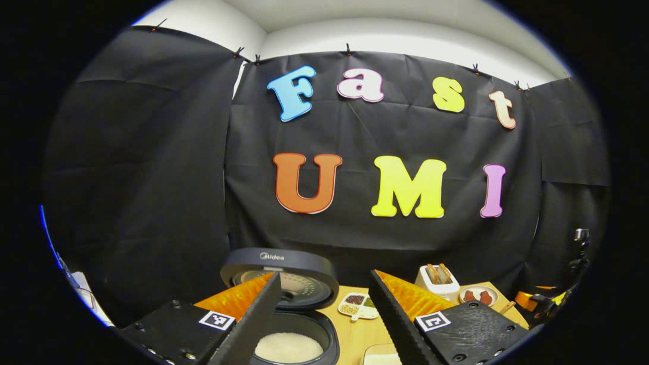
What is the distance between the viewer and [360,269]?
777 millimetres

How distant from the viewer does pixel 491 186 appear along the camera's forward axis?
0.658 metres

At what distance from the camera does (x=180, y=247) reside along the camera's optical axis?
2.045ft

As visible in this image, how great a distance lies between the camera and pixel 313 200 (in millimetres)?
831

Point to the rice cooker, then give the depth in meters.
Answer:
[285, 328], 0.339 meters

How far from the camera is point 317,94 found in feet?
2.765

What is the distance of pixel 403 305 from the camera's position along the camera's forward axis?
7.9 cm

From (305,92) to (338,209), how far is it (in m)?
0.659

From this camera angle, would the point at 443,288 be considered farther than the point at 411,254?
No

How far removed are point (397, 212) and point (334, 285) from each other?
0.592 m

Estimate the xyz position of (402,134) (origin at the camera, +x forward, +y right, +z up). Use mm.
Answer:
(777, 343, 250)

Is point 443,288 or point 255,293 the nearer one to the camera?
point 255,293

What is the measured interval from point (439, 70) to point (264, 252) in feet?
3.903

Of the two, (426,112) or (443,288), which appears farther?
(426,112)

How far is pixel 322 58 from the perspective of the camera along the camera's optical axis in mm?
835

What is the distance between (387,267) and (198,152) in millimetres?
1055

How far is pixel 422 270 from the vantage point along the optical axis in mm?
554

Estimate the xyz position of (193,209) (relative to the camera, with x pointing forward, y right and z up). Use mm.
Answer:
(709, -595, -131)
